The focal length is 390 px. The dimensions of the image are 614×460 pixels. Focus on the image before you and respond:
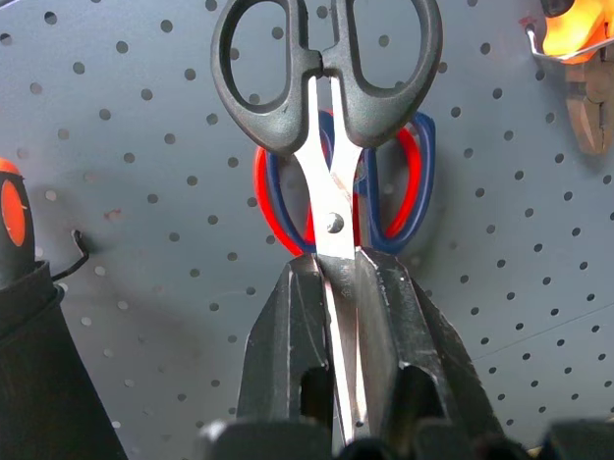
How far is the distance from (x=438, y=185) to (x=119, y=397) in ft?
0.806

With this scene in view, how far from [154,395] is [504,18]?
30.4cm

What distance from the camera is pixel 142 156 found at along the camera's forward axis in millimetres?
207

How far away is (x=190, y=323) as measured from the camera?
238 mm

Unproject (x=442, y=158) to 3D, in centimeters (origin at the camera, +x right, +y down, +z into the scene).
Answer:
(7.5, -4.0, 21.5)

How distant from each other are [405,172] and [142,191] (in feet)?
0.475

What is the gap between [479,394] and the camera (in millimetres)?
62

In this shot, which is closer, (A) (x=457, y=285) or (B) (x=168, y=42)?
(B) (x=168, y=42)

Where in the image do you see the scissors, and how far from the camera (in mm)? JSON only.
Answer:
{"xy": [332, 223], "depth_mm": 100}

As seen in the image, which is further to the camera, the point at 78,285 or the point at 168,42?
the point at 78,285

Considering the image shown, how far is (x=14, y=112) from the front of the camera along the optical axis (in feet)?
0.649

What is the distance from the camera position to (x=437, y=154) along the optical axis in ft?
0.703

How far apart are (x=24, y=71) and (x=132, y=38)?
0.058 metres

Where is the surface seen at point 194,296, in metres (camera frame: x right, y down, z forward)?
(-0.068, 0.040, 0.233)

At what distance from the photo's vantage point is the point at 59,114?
199 millimetres

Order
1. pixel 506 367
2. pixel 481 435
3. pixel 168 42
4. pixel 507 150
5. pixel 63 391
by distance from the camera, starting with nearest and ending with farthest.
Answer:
pixel 481 435 → pixel 63 391 → pixel 168 42 → pixel 507 150 → pixel 506 367

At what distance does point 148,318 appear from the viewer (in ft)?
0.776

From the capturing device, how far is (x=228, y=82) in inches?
3.96
